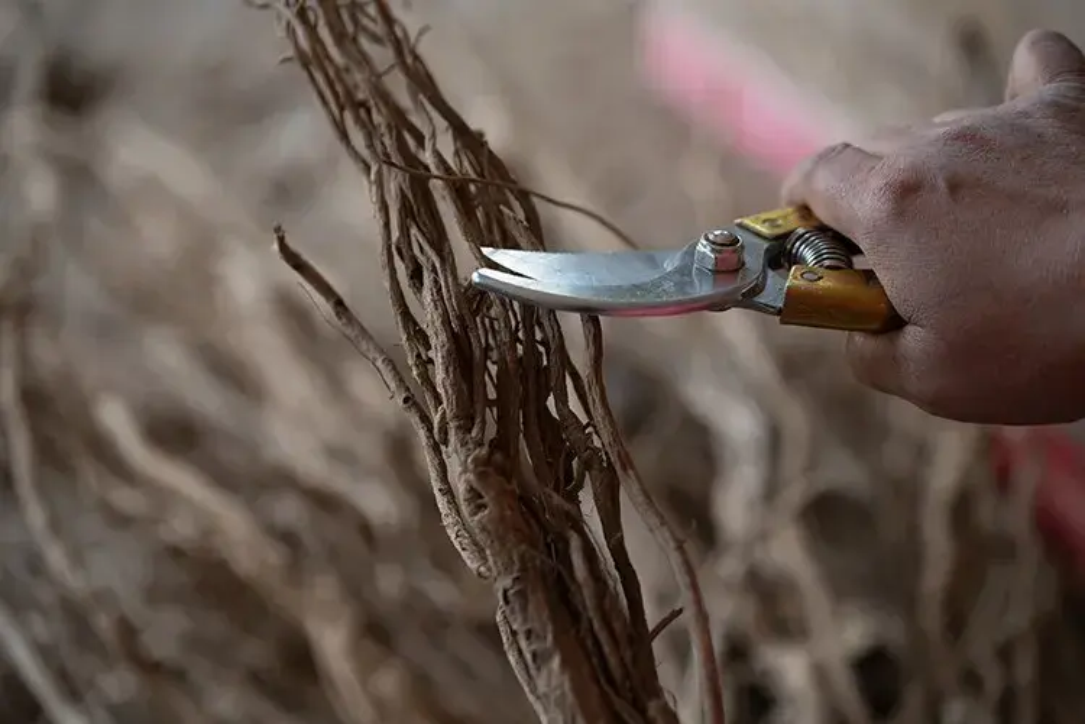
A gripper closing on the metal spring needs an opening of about 1.1 cm.
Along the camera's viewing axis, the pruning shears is 56.1 cm out.
